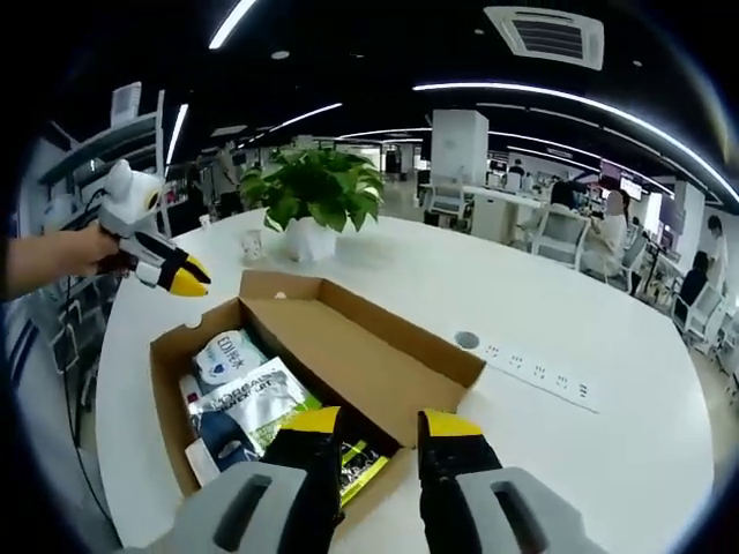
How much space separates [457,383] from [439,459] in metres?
0.229

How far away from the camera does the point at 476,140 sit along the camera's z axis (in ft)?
13.078

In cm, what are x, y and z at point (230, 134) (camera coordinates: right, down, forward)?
(-374.2, -405.2, 423.9)

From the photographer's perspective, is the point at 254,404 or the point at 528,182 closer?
the point at 254,404

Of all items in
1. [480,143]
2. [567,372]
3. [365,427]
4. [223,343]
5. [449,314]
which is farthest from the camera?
[480,143]

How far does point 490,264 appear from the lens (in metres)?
0.636

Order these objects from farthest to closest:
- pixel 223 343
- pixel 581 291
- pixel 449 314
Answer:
pixel 581 291
pixel 449 314
pixel 223 343

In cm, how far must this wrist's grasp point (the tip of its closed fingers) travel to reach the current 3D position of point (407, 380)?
12.5

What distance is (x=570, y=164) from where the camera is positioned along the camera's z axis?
13.392 feet

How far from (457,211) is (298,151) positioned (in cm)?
282.3

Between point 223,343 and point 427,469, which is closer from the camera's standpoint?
point 427,469

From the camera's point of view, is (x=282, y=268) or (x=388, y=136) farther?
(x=388, y=136)

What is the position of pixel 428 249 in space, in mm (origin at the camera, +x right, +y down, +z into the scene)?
(148, -140, 718)

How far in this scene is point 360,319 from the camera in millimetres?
363

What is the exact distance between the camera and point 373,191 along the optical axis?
539 millimetres

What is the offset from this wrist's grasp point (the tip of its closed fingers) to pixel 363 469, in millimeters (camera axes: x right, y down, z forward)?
(-24, 72, 20)

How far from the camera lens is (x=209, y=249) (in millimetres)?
776

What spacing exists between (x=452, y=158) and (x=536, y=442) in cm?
525.8

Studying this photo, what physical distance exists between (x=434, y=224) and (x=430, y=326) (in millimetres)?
3202

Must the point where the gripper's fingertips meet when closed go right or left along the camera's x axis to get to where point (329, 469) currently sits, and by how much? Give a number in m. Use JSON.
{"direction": "left", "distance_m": 0.028}

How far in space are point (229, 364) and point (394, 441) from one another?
194 mm

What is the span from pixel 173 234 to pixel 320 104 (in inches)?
169.92

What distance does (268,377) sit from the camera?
0.215 meters

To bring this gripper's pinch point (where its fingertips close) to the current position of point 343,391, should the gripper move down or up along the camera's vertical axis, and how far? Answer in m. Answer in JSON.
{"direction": "down", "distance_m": 0.021}

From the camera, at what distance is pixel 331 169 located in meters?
0.503

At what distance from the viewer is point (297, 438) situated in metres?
0.077

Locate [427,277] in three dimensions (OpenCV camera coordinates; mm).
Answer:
(110, -43, 557)
